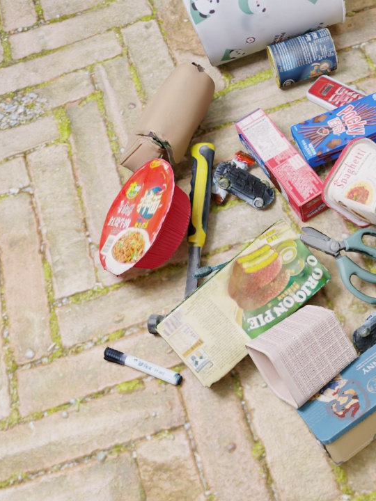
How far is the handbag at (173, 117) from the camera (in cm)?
107.4
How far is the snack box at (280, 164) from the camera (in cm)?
104.3
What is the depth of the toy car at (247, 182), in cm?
103.1
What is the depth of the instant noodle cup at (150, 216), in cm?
99.1
